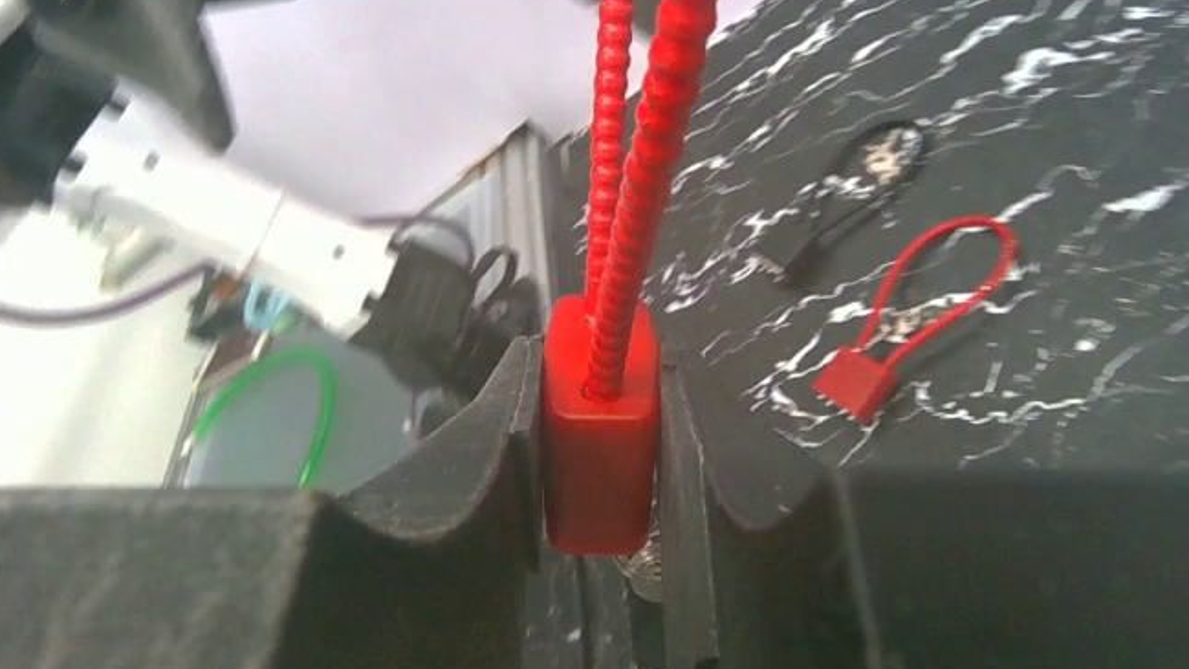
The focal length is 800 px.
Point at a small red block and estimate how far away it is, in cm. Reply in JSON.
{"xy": [858, 382], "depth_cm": 42.5}
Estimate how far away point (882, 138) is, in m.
0.536
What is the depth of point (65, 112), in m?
0.445
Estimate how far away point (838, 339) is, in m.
0.467
